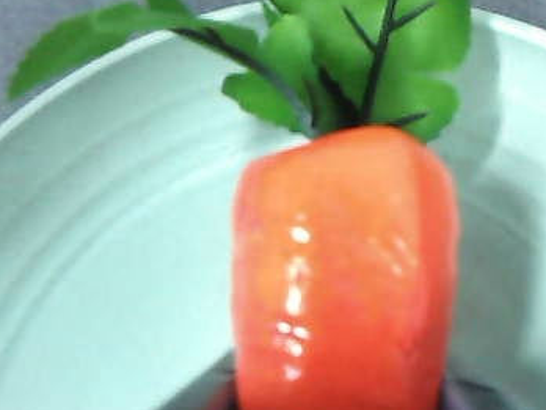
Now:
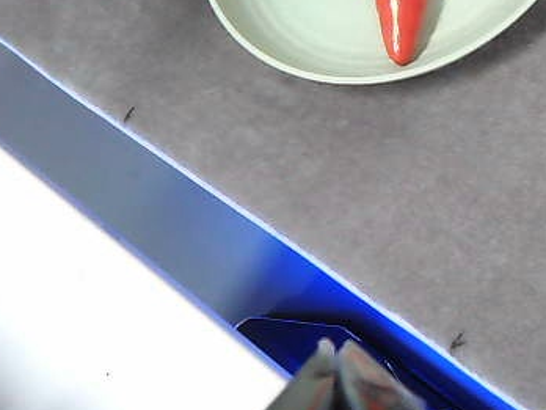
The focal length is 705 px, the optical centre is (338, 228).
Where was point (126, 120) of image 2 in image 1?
out of view
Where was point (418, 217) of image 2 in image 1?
out of view
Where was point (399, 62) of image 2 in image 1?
out of view
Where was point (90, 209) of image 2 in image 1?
out of view
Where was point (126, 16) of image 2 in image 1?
out of view
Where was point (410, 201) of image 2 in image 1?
out of view
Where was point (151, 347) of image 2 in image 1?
out of view
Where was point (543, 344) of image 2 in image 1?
out of view
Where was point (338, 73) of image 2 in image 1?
out of view
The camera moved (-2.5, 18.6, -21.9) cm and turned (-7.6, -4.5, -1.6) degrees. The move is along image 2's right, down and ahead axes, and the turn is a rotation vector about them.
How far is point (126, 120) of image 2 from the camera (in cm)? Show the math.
Match in image 1: out of view, so can't triangulate
Depth ≈ 39.3 cm
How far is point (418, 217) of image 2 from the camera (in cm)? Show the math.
Match in image 1: out of view, so can't triangulate
Depth ≈ 33.1 cm
